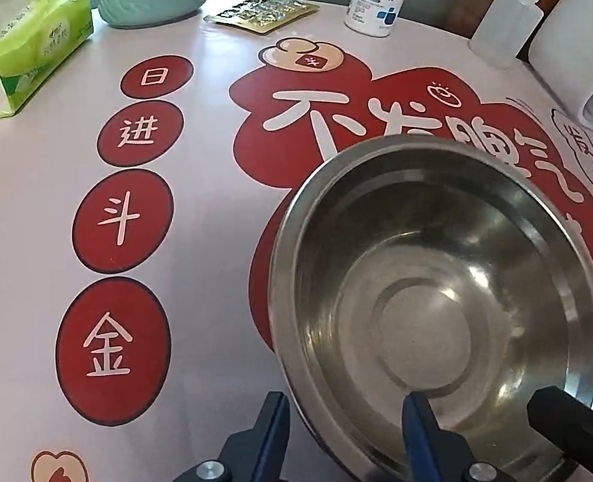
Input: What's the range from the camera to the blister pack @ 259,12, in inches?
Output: 12.5 inches, roughly.
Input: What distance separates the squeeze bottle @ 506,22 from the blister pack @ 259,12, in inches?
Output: About 11.2 inches apart.
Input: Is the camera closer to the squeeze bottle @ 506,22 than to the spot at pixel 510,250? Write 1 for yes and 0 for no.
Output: 0
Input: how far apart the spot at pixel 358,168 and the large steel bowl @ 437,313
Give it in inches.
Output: It comes to 3.2 inches.
